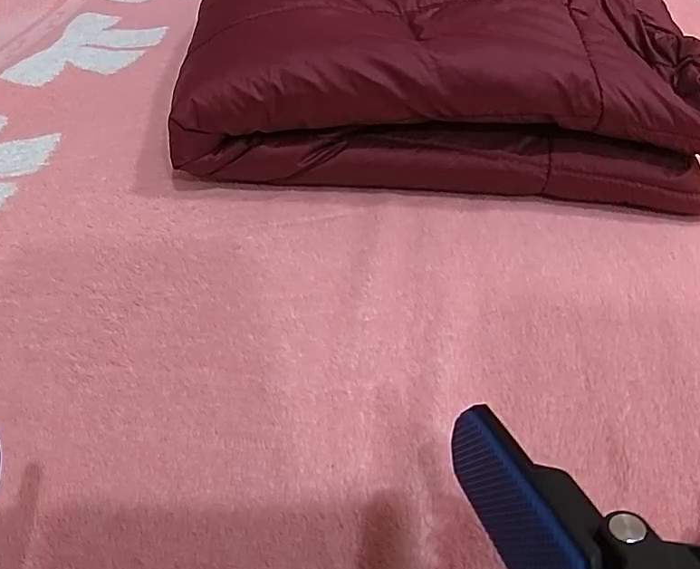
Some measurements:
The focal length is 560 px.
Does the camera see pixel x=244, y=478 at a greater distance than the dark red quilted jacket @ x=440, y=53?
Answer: No
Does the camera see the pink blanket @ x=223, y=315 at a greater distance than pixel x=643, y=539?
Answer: Yes
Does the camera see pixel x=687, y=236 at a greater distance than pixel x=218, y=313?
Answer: Yes
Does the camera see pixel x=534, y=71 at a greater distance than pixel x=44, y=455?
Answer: Yes
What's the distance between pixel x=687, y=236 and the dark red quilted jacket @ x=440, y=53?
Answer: Around 5.3 in
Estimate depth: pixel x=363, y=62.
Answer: Around 7.3 in
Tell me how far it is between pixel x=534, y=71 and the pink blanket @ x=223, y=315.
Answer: Around 5.5 in
